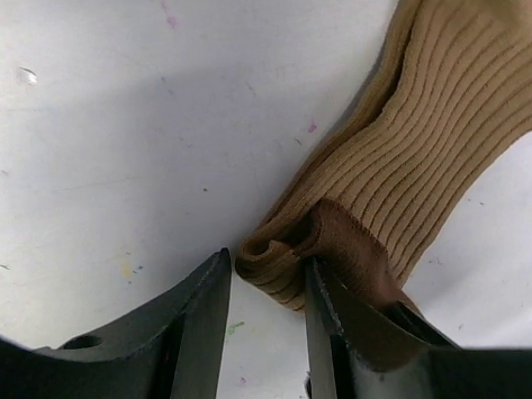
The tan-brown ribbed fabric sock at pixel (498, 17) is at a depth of 14.8 cm.
